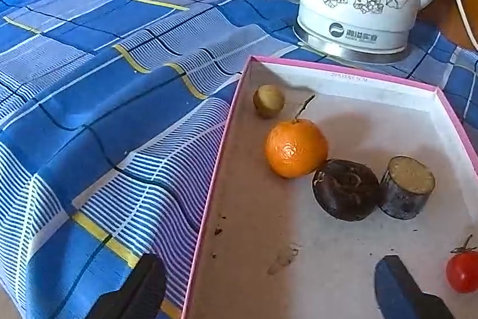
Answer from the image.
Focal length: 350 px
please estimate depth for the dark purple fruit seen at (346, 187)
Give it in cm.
Looks like 20.5 centimeters.

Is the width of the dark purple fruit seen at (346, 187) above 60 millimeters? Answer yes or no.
No.

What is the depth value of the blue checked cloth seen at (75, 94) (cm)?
I'd estimate 28.3 centimeters.

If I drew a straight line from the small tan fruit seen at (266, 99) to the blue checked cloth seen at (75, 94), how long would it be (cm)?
My estimate is 17.5 centimeters.

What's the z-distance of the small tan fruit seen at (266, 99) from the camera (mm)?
Roughly 275 millimeters.

